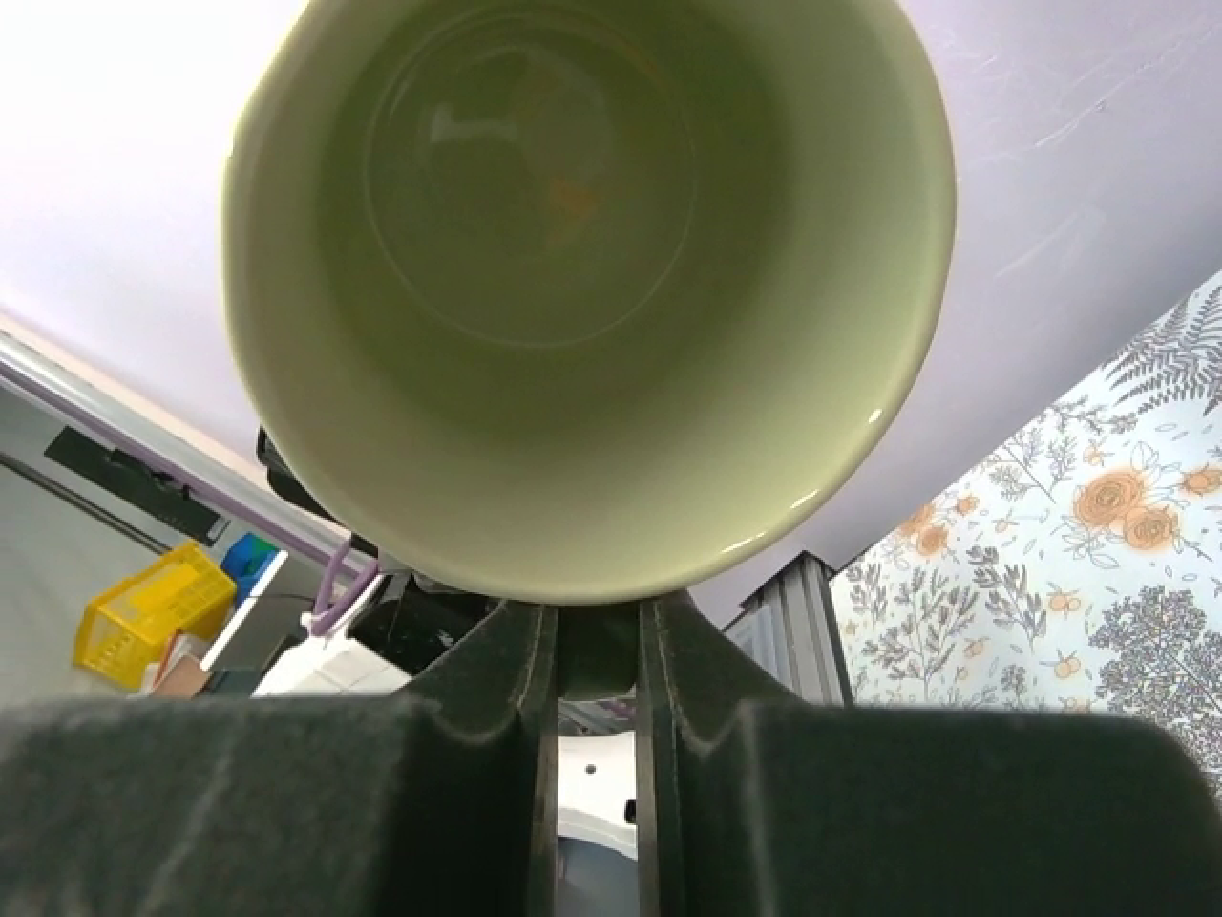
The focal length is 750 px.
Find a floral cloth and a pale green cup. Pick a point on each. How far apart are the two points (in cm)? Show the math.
Floral cloth: at (1054, 583), depth ≈ 47.9 cm
Pale green cup: at (587, 268), depth ≈ 17.0 cm
Difference across the image ≈ 31.5 cm
Depth difference = 47.9 - 17.0 = 30.9 cm
Total distance = √(difference across the image² + depth difference²) = √(31.5² + 30.9²) = 44.1 cm
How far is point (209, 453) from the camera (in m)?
0.728
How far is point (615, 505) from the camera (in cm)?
12.9
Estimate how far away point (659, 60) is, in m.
0.141
